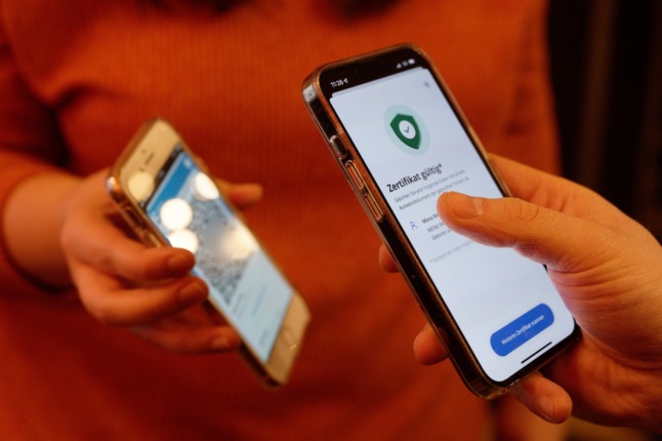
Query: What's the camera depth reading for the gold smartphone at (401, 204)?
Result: roughly 0.314 m
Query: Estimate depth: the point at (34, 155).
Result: roughly 0.412 m
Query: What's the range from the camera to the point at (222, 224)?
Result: roughly 0.380 m
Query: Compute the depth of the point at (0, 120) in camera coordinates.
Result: roughly 0.389 m
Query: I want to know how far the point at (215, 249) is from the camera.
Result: roughly 0.373 m
